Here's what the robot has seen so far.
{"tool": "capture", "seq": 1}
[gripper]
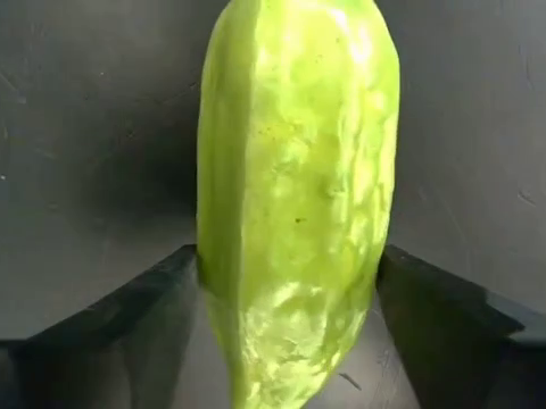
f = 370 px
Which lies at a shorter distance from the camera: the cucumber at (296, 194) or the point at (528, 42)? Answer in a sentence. It looks like the cucumber at (296, 194) is nearer.
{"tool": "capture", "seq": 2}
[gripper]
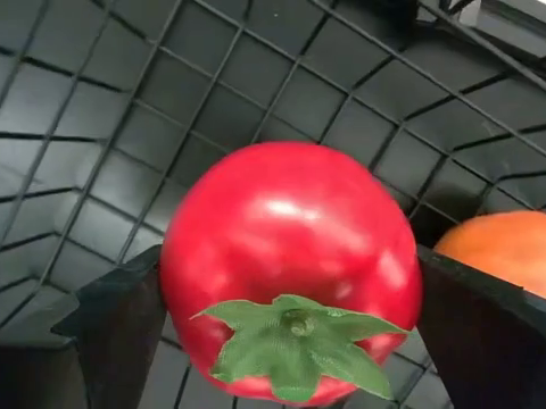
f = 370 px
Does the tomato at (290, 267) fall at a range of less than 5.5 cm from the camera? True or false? False.
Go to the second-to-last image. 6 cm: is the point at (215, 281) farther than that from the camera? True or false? True.
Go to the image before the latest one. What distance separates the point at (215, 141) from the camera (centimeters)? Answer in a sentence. The point at (215, 141) sits about 9.0 cm away.
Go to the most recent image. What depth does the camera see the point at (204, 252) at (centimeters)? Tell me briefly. Around 8.9 cm.
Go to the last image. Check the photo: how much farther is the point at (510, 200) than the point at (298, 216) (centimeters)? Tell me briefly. 10.1 cm.
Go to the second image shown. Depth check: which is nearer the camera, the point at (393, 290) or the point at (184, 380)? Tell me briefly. Going with the point at (393, 290).
